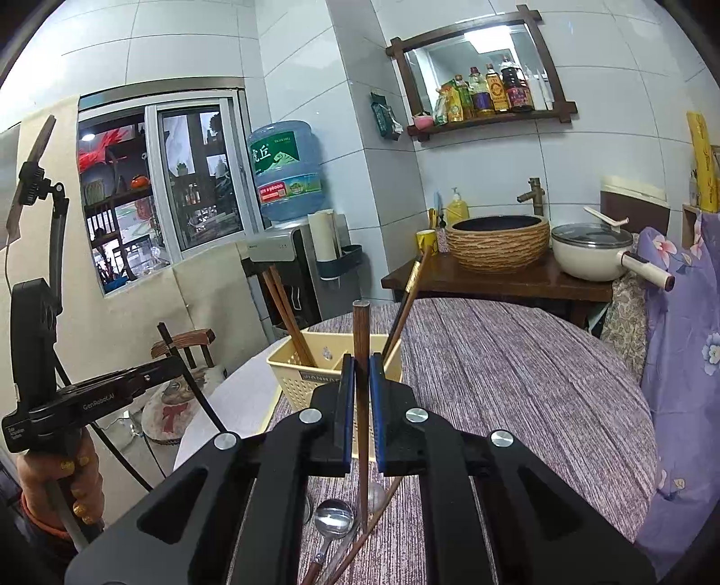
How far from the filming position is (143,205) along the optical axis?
0.871m

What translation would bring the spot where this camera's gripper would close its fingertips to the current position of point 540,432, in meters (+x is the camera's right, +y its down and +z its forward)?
(0.232, 0.146, 0.138)

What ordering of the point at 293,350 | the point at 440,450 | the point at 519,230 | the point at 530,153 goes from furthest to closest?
1. the point at 530,153
2. the point at 519,230
3. the point at 293,350
4. the point at 440,450

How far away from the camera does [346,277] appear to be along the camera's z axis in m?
1.100

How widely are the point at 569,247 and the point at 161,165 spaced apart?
55.21 inches

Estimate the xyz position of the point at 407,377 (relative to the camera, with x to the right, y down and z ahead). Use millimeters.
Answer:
(81, 147, 455)

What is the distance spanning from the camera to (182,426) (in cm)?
54.6

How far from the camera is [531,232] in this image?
0.697 metres

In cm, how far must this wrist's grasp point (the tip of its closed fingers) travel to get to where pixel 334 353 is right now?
21.4

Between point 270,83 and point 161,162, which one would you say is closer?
point 161,162

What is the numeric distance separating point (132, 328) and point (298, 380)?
879 mm

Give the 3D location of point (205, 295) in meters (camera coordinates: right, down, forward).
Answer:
(-0.611, 0.016, 0.979)

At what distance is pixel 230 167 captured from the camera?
40.87 inches

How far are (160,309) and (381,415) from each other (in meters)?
1.061

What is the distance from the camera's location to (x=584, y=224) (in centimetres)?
66.2

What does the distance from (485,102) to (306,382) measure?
3.736 ft

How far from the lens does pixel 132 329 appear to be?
73.9 centimetres

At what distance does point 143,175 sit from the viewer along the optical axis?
84.6 centimetres

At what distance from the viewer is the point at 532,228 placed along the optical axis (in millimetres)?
693

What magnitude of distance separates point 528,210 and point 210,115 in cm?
146.0

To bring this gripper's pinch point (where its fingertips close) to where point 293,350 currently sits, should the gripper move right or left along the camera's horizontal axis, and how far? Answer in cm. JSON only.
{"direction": "left", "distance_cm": 8.5}

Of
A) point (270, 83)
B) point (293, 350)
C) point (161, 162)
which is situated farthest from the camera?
point (270, 83)

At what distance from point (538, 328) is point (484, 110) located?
0.877 metres

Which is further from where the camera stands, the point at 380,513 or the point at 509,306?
the point at 509,306

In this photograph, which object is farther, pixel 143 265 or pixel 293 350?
pixel 143 265

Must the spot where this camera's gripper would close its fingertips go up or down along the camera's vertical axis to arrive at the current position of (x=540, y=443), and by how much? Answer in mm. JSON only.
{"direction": "down", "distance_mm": 152}

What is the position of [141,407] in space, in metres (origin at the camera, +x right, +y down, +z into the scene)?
(-0.845, 0.450, 0.747)
